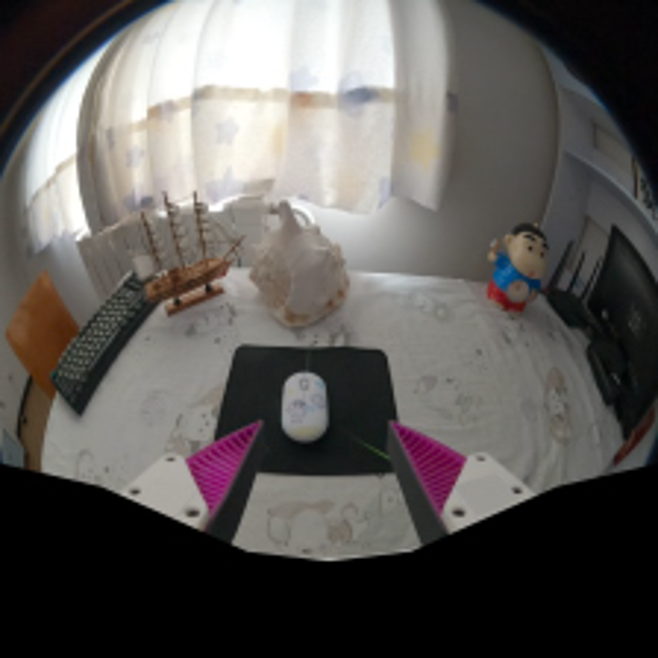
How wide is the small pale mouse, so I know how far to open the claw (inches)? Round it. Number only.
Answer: 2
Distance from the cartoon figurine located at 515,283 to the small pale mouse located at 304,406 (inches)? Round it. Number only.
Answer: 21
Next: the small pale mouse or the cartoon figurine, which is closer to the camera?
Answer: small pale mouse
